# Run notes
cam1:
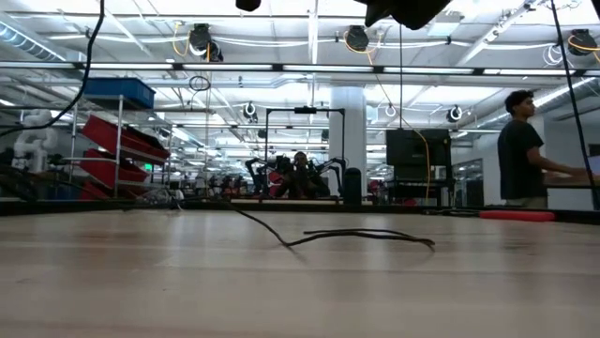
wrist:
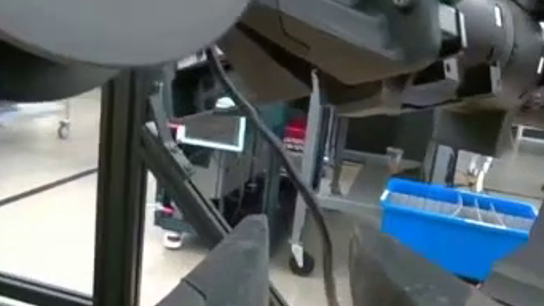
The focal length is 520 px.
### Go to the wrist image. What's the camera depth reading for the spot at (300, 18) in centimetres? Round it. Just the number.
12

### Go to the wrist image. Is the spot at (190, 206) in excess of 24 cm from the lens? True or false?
true

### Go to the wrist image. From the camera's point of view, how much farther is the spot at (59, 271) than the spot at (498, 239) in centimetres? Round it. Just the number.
46

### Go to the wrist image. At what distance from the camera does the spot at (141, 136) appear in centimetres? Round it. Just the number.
44

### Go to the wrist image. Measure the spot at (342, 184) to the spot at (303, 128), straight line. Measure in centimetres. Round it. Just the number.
41

